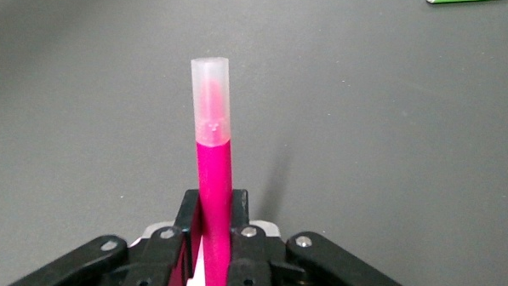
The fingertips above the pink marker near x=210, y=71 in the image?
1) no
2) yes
1) no
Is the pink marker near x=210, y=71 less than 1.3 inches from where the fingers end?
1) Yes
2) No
2) No
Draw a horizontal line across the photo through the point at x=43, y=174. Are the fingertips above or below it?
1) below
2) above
1) below
